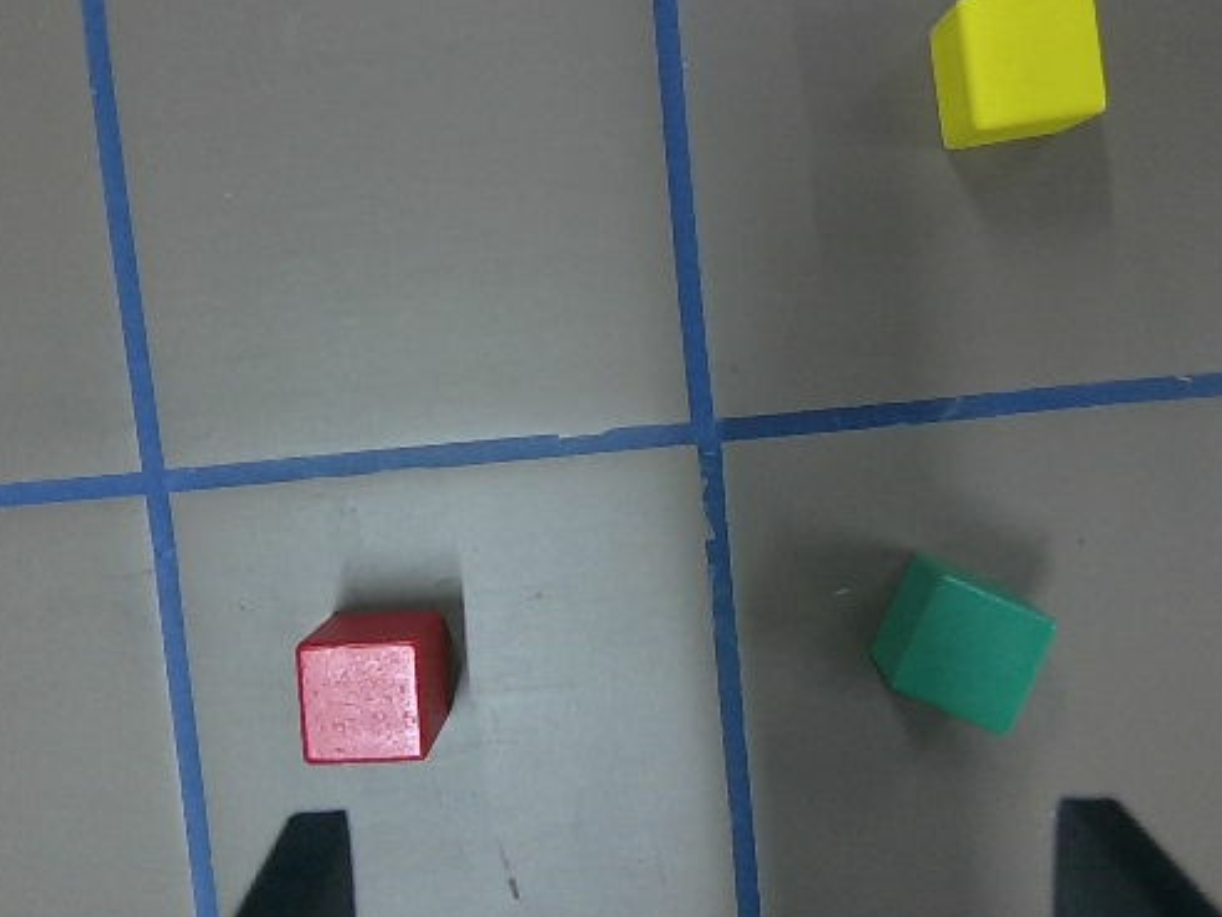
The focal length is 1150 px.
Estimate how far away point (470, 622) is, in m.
0.499
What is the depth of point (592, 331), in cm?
48.7
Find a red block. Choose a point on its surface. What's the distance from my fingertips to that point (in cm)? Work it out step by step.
Where the fingertips would meet: at (694, 830), depth ≈ 16.0 cm
Red block: at (376, 672), depth ≈ 45.2 cm
Ahead = object depth - fingertip depth = 45.2 - 16.0 = 29.2 cm
Right of the fingertips ≈ -10.2 cm
Down from the fingertips ≈ 4.2 cm
Straight-line distance = √(ahead² + right² + down²) = √(29.2² + (-10.2)² + 4.2²) = 31.2 cm
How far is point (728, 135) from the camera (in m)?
0.478
